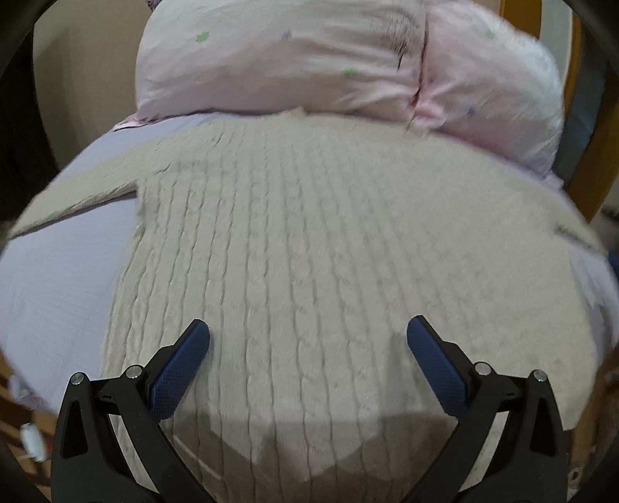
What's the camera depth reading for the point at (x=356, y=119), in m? About 0.364 m.
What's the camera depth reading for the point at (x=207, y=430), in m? 0.081 m, roughly.
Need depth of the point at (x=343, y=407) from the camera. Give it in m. Estimated at 0.094 m.
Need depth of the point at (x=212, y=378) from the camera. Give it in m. The point at (x=212, y=378) sits about 0.101 m away.
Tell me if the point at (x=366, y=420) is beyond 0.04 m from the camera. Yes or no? Yes.
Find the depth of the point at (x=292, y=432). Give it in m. Somewhere near 0.085 m.
